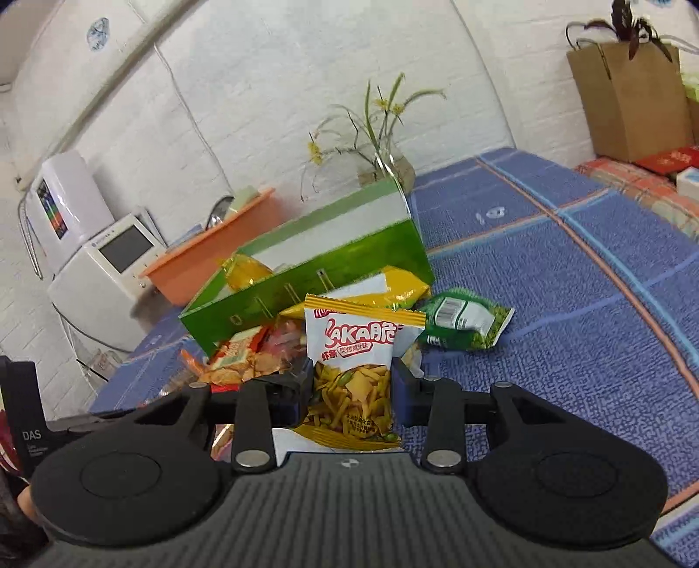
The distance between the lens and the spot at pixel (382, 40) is 517 millimetres.
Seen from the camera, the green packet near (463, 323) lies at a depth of 187 millimetres.
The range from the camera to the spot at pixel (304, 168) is 681 millimetres.
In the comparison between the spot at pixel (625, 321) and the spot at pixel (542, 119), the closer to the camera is the spot at pixel (625, 321).
